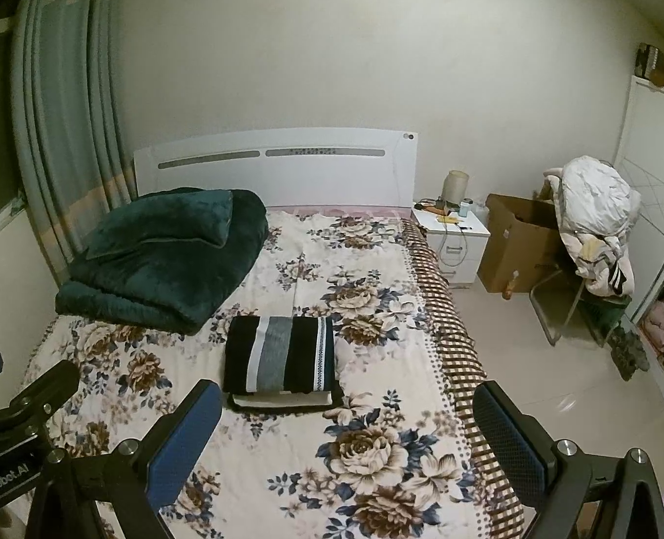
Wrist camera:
From this vantage point, how far off is the nightstand near x=452, y=233? No need to be exact. Say it as you would aloud. Answer: one hundred fifty-four centimetres
Is point x=160, y=318 nearer to the point the photo was taken from than the folded striped garment near x=281, y=355? (yes/no) Answer: no
distance from camera to point x=536, y=207? No need to be exact. Say it as you would aloud. Answer: one hundred seventy-eight centimetres
Figure out whether point x=152, y=252 or point x=522, y=77 is nearer the camera. Answer: point x=152, y=252
If I'm looking through this camera, how far away is point x=189, y=258? No need to be exact. Say it as you would aloud. Answer: ninety-nine centimetres
Straight-line distance, the nightstand near x=452, y=233 to point x=584, y=259? No need to be exact. Say it as you would aloud. Answer: seventy-six centimetres
whether point x=584, y=259 is farther from the viewer than point x=201, y=337
(yes/no) Answer: yes
